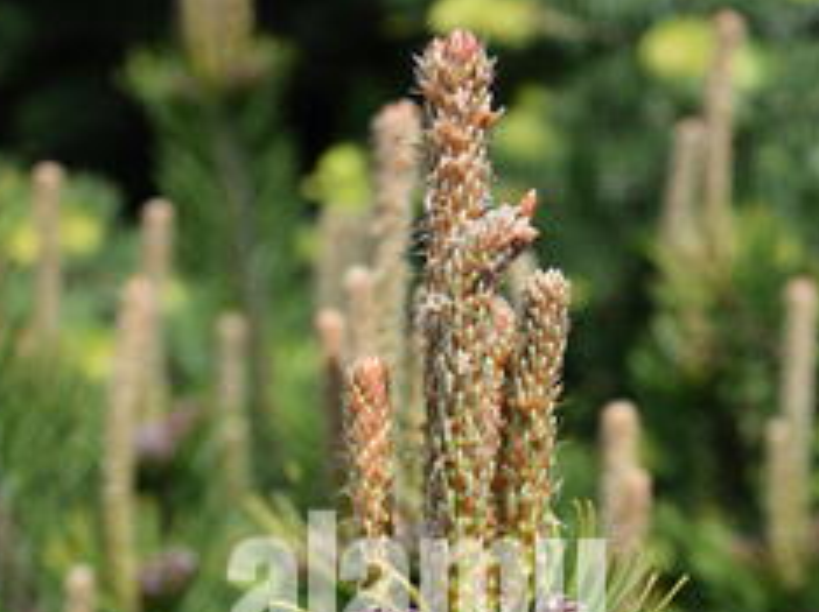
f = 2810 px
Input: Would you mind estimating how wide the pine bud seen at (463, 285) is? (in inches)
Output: 0.6 in
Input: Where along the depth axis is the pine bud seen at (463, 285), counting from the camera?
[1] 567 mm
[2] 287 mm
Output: 1
